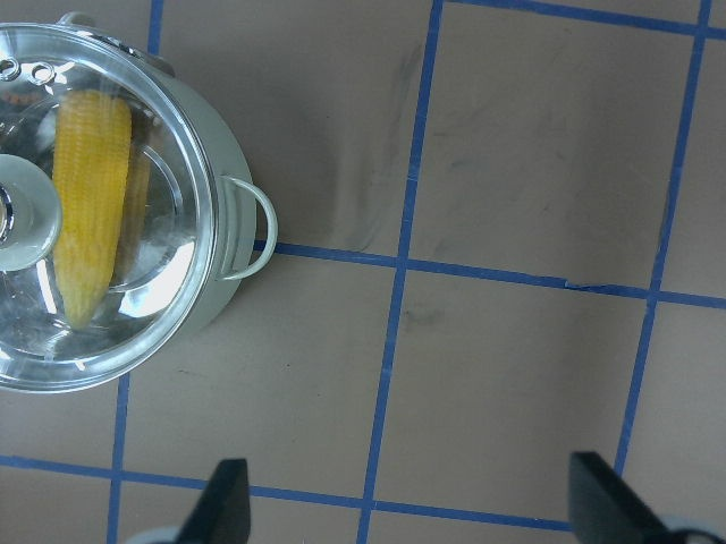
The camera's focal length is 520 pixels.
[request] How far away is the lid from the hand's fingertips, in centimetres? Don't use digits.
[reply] Thirty-one centimetres
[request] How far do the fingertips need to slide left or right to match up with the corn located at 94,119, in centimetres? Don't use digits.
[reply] Twenty-one centimetres to the left
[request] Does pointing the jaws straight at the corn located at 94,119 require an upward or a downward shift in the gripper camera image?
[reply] Up
